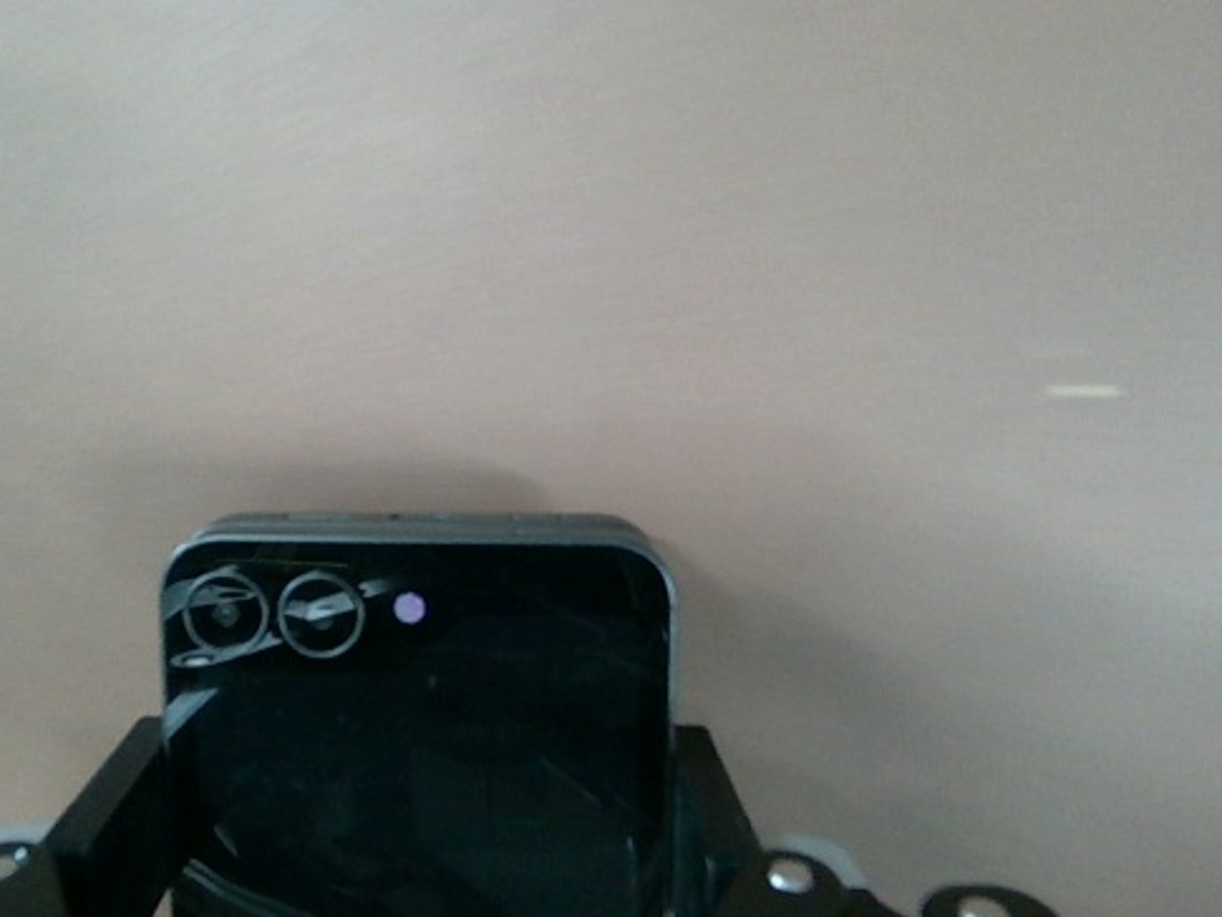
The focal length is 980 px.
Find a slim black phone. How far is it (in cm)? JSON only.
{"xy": [419, 706], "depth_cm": 13.9}
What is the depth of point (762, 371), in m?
0.17
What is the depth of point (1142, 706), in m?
0.17
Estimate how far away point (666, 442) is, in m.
0.17
